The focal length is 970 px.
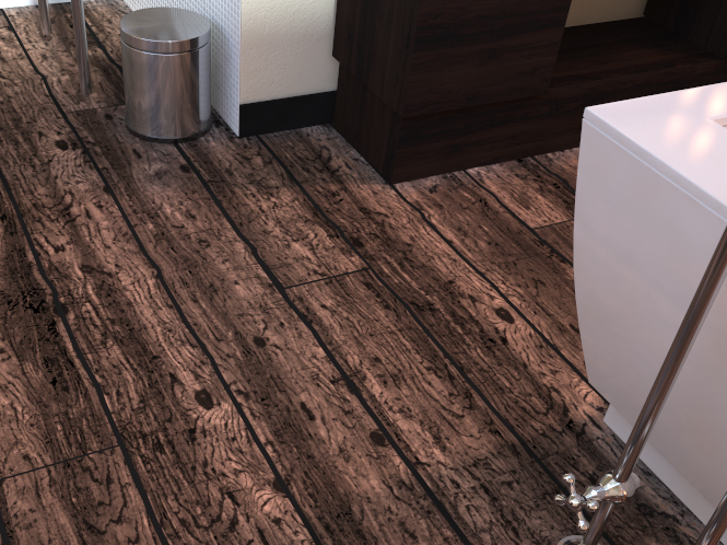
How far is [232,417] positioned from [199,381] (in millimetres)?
108

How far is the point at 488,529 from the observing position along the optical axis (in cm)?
157

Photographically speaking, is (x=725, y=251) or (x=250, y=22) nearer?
(x=725, y=251)

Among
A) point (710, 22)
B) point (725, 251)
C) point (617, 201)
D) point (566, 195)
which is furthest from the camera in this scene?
point (710, 22)

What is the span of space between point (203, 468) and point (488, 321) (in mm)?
675

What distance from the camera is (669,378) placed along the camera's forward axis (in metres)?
1.22

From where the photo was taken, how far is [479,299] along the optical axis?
203cm

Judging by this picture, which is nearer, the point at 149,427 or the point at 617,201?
the point at 617,201

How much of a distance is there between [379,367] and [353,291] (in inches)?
9.1

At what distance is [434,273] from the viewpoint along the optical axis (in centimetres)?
209

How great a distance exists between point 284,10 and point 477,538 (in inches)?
53.4

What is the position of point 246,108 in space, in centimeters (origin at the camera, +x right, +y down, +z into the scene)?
(-29, -41, 244)

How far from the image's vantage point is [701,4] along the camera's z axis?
2680 millimetres

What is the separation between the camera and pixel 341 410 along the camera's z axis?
1.74m

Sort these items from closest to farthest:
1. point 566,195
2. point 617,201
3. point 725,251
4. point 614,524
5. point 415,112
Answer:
point 725,251 → point 617,201 → point 614,524 → point 415,112 → point 566,195

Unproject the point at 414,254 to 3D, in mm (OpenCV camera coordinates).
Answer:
(113, -40, 2140)

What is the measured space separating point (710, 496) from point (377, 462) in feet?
1.75

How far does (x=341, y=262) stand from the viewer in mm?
2093

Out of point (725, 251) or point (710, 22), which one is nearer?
point (725, 251)

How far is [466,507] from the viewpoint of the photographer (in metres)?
1.60

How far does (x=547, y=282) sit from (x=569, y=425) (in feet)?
1.39

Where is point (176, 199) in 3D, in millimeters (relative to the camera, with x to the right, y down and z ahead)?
(-431, -168, 2230)

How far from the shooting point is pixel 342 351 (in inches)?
73.4
